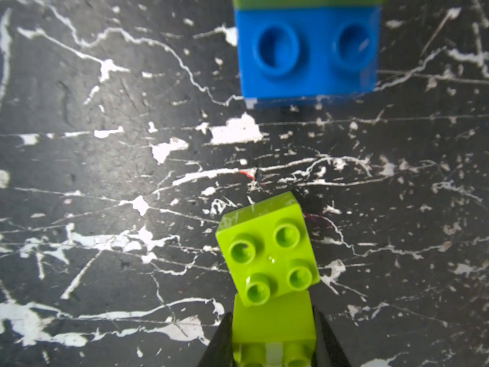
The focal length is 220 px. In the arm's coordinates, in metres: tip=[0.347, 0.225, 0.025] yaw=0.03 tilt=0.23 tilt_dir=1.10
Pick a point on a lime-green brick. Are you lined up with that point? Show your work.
Lime-green brick: at (262, 237)
Where the gripper would land: (277, 323)
Error right in the picture: about -0.007 m
Error up in the picture: about 0.041 m
Picture right, in the arm's axes = (cos(yaw), sin(yaw)) = (cos(0.03), sin(0.03)) = (1.000, 0.030)
Picture up, in the arm's axes = (-sin(yaw), cos(yaw)) = (-0.030, 1.000)
Move = error right * picture right + error up * picture up = -0.007 * (1.000, 0.030) + 0.041 * (-0.030, 1.000) = (-0.008, 0.041) m
Target = tip + move = (0.347, 0.225) + (-0.008, 0.041) = (0.339, 0.266) m
Distance to move = sqrt((-0.008)^2 + 0.041^2) = 0.042 m
Lined up (within 0.02 m)? 0.042 >= 0.02, so no
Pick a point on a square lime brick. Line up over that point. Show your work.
Square lime brick: at (273, 337)
Where the gripper would land: (277, 323)
Error right in the picture: about -0.004 m
Error up in the picture: about 0.011 m, ignoring height (the point only appears below the landing spot because of the viewpoint)
Picture right, in the arm's axes = (cos(yaw), sin(yaw)) = (cos(0.03), sin(0.03)) = (1.000, 0.030)
Picture up, in the arm's axes = (-sin(yaw), cos(yaw)) = (-0.030, 1.000)
Move = error right * picture right + error up * picture up = -0.004 * (1.000, 0.030) + 0.011 * (-0.030, 1.000) = (-0.004, 0.011) m
Target = tip + move = (0.347, 0.225) + (-0.004, 0.011) = (0.343, 0.236) m
Distance to move = sqrt((-0.004)^2 + 0.011^2) = 0.012 m
Lined up already (within 0.02 m)? 0.012 < 0.02, so yes
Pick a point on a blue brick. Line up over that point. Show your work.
Blue brick: at (306, 51)
Where the gripper would land: (277, 323)
Error right in the picture: about 0.002 m
Error up in the picture: about 0.089 m
Picture right, in the arm's axes = (cos(yaw), sin(yaw)) = (cos(0.03), sin(0.03)) = (1.000, 0.030)
Picture up, in the arm's axes = (-sin(yaw), cos(yaw)) = (-0.030, 1.000)
Move = error right * picture right + error up * picture up = 0.002 * (1.000, 0.030) + 0.089 * (-0.030, 1.000) = (-0.001, 0.089) m
Target = tip + move = (0.347, 0.225) + (-0.001, 0.089) = (0.346, 0.314) m
Distance to move = sqrt((-0.001)^2 + 0.089^2) = 0.089 m
Lined up already (within 0.02 m)? 0.089 >= 0.02, so no
